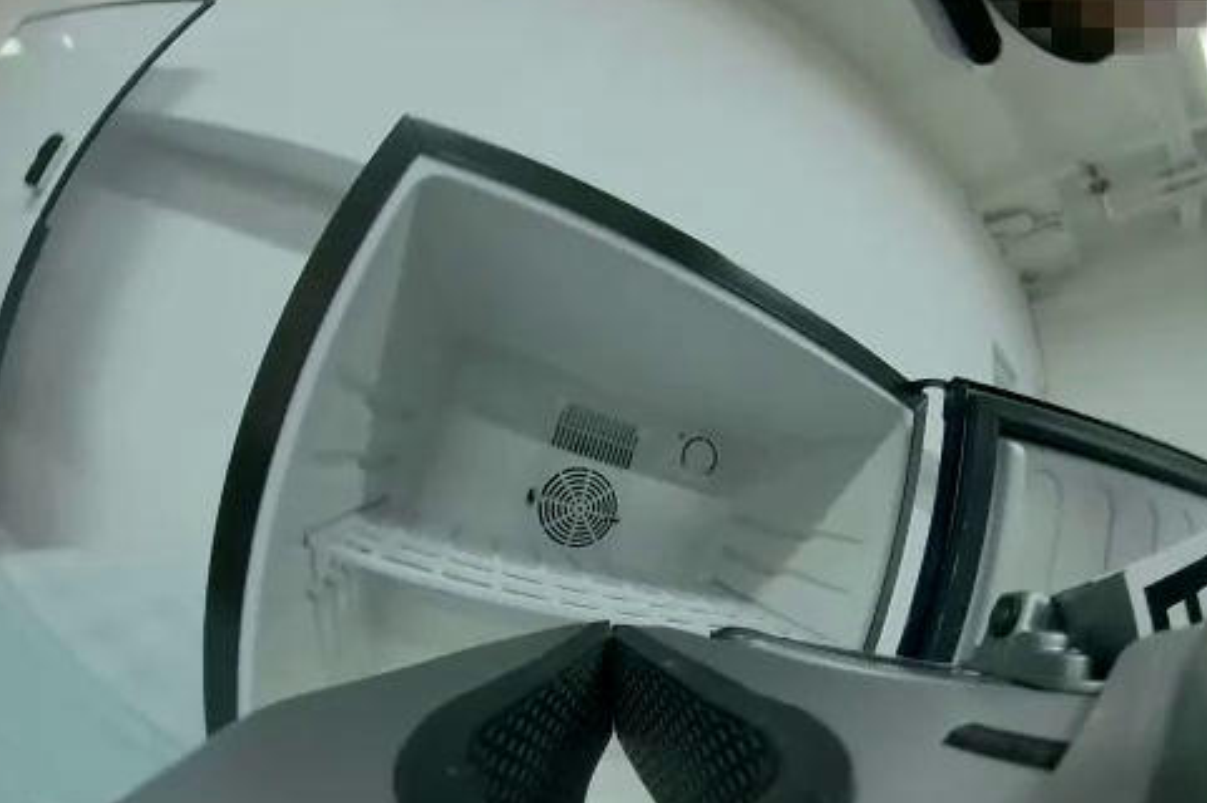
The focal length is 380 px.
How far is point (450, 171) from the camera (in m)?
0.15
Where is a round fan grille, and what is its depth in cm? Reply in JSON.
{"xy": [570, 513], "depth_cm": 36.0}
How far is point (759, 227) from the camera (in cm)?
55.4
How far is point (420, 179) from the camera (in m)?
0.14
